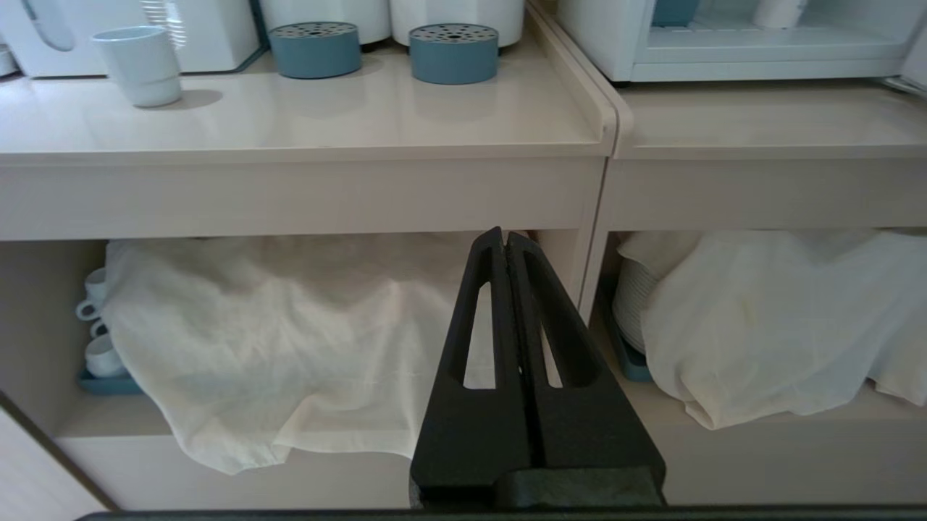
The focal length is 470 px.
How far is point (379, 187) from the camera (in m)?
0.492
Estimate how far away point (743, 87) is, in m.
0.597
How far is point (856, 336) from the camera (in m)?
0.751
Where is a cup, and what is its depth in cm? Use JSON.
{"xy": [136, 49], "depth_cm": 51.4}
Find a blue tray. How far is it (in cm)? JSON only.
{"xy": [98, 386], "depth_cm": 81.5}
